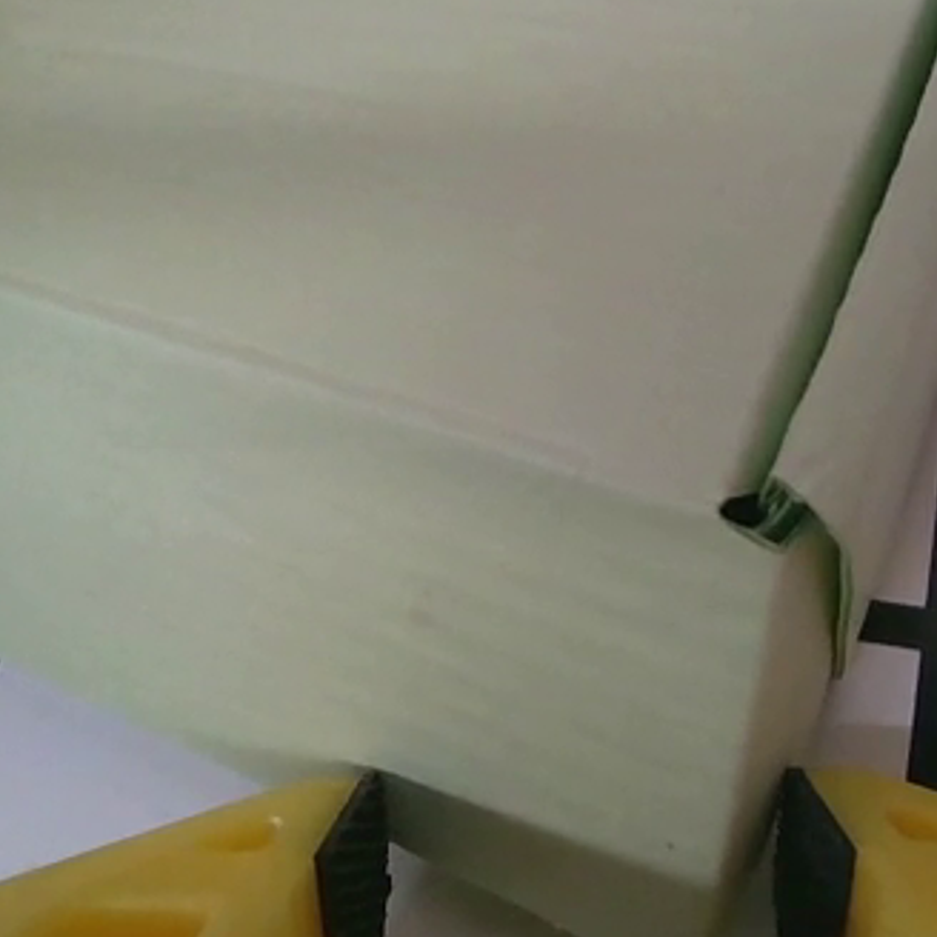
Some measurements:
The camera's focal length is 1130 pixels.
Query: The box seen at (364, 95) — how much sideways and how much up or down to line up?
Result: Left by 2.0 cm, up by 5.3 cm.
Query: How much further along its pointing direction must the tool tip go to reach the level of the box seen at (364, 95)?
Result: Approx. 3.4 cm.
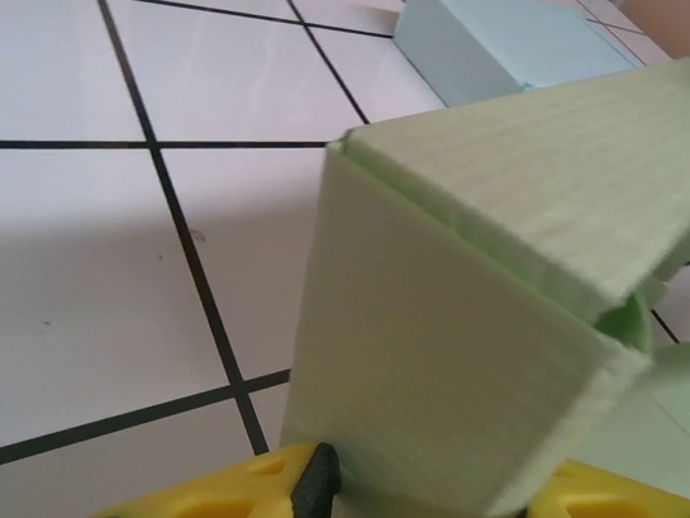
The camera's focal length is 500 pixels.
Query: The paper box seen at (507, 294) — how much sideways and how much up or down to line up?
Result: Right by 0.9 cm, up by 4.9 cm.
